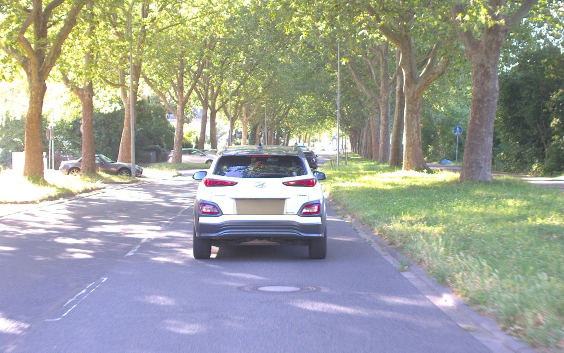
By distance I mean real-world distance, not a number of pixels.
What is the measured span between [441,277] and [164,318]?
3.94 meters

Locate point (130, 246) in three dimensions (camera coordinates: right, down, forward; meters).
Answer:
(-2.34, 1.07, 17.77)

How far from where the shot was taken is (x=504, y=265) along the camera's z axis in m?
13.0

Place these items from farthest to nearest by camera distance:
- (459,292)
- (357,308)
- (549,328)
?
1. (459,292)
2. (357,308)
3. (549,328)

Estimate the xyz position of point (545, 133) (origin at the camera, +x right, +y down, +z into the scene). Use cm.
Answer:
(1204, -194, 5278)

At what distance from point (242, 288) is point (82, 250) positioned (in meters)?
5.31

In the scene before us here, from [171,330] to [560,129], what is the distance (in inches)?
1800

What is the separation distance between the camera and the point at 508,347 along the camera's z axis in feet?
29.6

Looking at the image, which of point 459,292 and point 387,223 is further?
point 387,223

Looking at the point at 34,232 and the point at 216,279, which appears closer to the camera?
the point at 216,279

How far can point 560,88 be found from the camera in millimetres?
52069

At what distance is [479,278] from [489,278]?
694mm

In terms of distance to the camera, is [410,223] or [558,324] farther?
[410,223]

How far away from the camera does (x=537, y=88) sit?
54.8 metres

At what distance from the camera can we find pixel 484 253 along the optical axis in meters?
14.3

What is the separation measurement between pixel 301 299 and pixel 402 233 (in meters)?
6.87

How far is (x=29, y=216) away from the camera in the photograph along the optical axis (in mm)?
24905

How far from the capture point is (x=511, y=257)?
1347 cm

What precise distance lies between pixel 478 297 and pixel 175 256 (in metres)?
5.91

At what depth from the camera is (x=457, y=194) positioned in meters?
28.3

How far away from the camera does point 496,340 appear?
9.43 m

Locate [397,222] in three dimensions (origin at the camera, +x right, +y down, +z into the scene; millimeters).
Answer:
(2083, 828, 20786)

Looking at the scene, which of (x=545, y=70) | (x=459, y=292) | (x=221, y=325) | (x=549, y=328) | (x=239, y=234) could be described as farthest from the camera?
(x=545, y=70)
